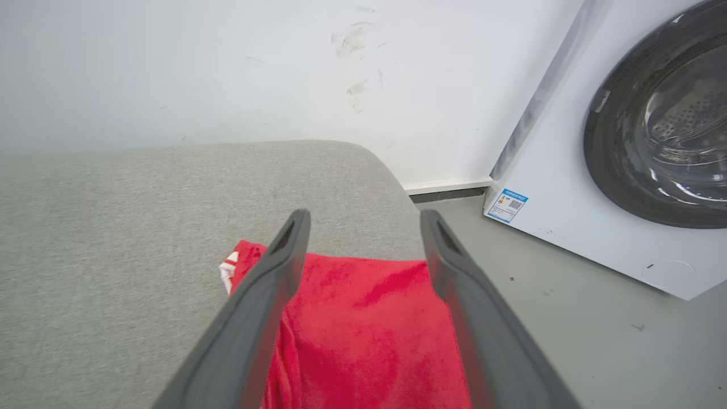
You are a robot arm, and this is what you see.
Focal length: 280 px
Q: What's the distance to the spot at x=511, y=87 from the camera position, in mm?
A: 709 mm
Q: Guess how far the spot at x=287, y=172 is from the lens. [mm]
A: 360 mm
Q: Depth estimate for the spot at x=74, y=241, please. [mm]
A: 229 mm
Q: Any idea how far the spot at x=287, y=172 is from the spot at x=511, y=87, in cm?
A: 64.8 cm
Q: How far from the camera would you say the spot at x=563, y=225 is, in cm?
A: 75.1 cm
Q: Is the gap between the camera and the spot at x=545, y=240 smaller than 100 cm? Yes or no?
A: yes
